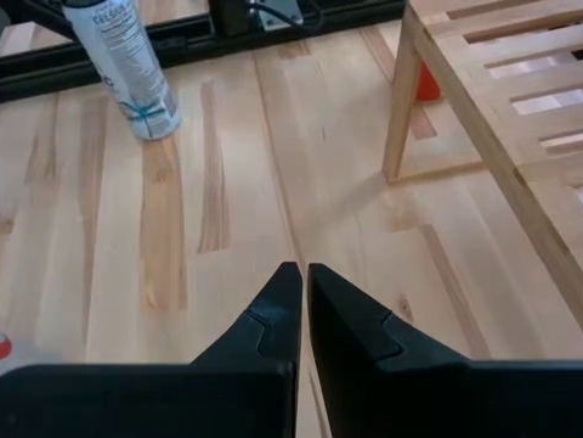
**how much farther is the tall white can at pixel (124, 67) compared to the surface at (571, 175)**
18.2 cm

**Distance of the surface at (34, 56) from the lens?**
50.9 cm

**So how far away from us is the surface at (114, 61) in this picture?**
34.3 cm

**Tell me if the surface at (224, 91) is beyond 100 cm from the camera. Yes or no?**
no

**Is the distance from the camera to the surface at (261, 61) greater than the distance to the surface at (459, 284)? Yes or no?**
yes

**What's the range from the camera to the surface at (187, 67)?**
49.7 cm

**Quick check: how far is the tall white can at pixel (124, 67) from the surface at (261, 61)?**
19.0 cm

